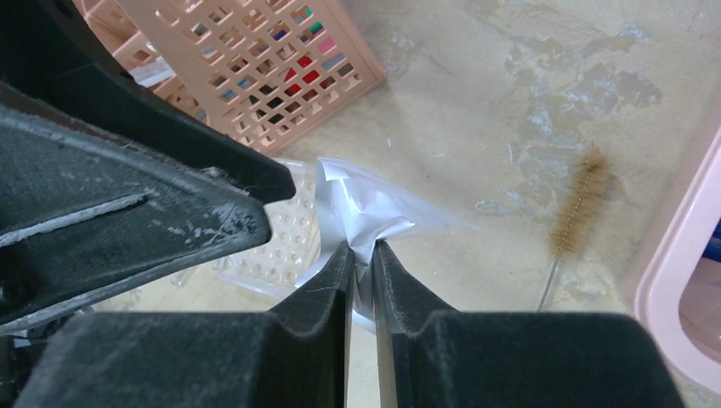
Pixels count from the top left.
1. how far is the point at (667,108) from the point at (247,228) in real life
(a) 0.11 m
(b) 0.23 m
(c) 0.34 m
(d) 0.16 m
(c) 0.34 m
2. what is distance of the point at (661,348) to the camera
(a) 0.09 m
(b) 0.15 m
(b) 0.15 m
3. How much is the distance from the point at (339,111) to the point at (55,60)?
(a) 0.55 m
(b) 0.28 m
(b) 0.28 m
